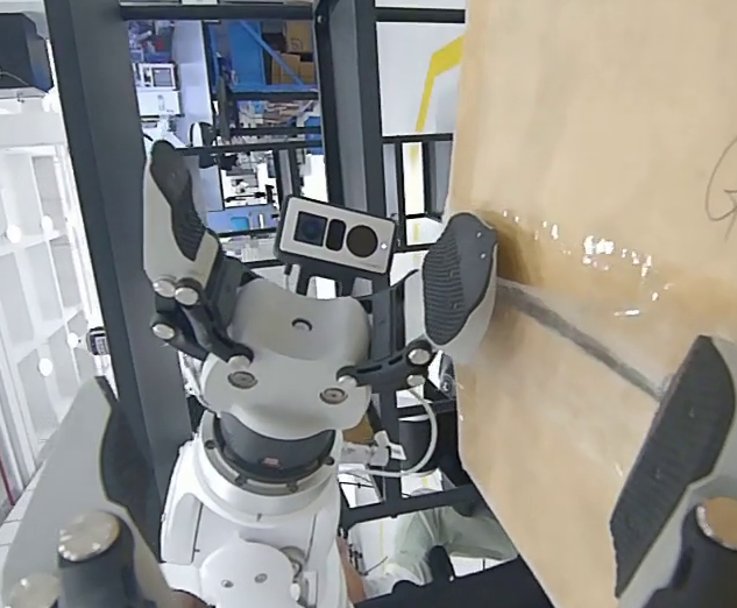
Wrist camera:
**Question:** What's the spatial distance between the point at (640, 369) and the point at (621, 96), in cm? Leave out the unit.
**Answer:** 7.4

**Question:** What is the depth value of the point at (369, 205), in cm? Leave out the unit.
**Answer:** 69.1

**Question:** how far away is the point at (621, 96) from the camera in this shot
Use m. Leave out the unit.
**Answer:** 0.144

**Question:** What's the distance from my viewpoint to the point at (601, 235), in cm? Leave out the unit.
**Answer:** 15.7

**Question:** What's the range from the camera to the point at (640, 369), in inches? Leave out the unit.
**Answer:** 5.7

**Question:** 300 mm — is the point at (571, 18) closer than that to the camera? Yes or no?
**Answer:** Yes

